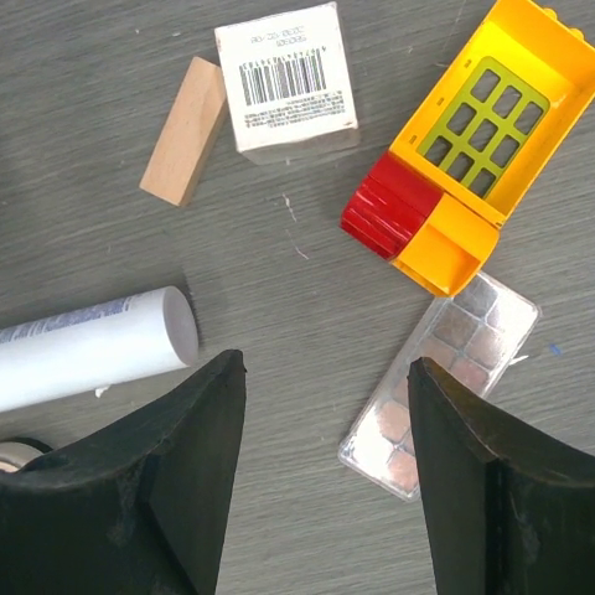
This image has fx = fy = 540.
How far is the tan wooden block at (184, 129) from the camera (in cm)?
28.6
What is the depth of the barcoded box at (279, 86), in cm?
24.8
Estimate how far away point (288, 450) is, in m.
0.311
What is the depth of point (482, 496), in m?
0.075
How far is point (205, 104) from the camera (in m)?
0.277
